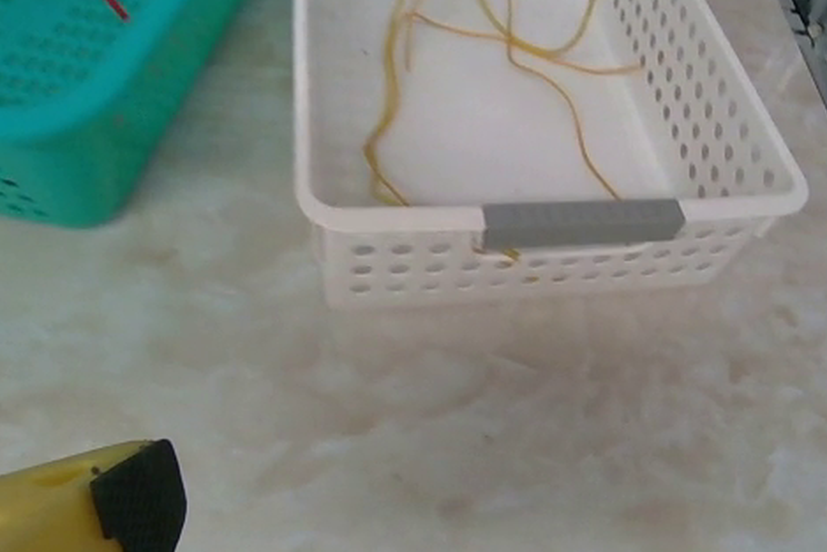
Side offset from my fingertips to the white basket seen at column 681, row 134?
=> 9.1 centimeters to the right
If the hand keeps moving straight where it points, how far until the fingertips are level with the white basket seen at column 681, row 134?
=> 29.6 centimeters
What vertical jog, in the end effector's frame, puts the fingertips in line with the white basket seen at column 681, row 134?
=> 5.6 centimeters down
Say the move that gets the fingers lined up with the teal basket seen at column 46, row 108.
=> 14.5 centimeters to the left, 1.0 centimeters up
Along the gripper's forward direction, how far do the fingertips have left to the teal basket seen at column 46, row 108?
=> 13.6 centimeters
